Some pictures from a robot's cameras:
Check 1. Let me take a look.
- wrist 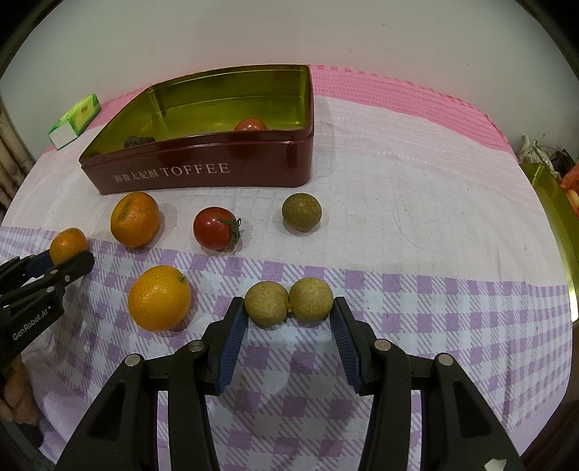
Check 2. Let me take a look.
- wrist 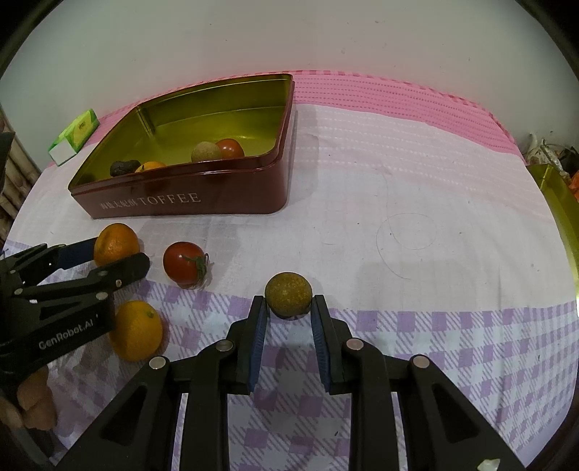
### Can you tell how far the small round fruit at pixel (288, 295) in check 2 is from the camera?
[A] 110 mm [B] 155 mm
A

